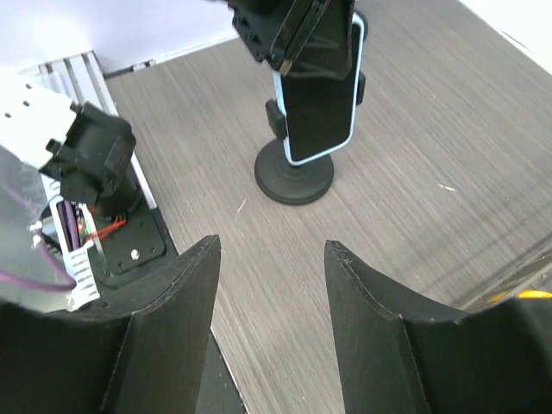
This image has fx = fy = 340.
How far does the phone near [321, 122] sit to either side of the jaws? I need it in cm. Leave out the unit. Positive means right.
+4

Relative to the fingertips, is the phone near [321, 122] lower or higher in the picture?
higher

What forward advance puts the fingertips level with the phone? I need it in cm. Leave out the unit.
18

